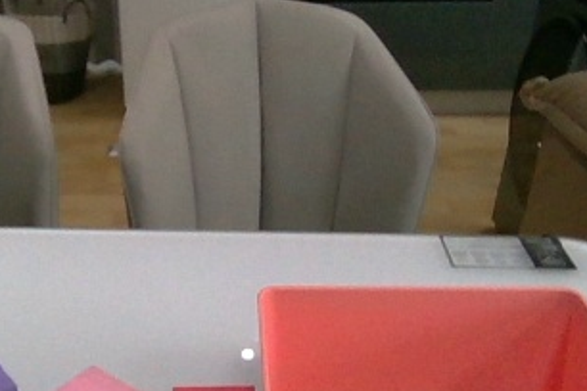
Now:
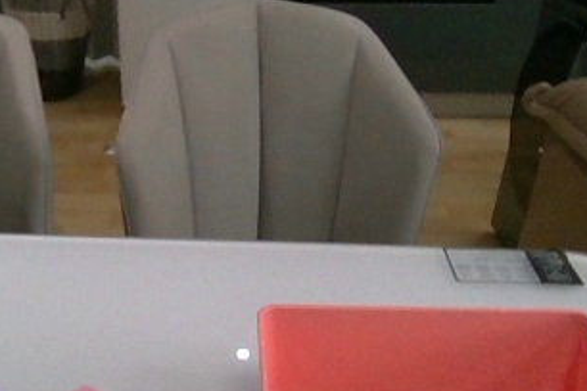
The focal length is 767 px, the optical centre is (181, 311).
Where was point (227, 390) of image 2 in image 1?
[229, 369]
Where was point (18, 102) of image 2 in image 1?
[23, 101]
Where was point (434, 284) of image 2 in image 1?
[430, 269]
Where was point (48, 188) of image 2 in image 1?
[54, 185]
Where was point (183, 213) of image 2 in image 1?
[186, 208]
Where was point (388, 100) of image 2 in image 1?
[385, 94]
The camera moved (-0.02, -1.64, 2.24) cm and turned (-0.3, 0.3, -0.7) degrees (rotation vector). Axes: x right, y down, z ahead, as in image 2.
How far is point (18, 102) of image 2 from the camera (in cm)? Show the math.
Same point in image 1: (23, 101)
Lens distortion: small
Without the rotation = (23, 101) rotated by (0.3, -0.3, 0.7) degrees = (21, 95)
Parallax in y = 95 − 102 = -7 px, too small to triangulate
Depth by eye ≈ 103.2 cm
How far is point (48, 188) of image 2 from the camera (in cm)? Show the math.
Same point in image 1: (54, 185)
Lens distortion: small
Without the rotation = (54, 185) rotated by (0.3, -0.3, 0.7) degrees = (51, 179)
Parallax in y = 179 − 188 = -9 px, too small to triangulate
Depth by eye ≈ 110.6 cm
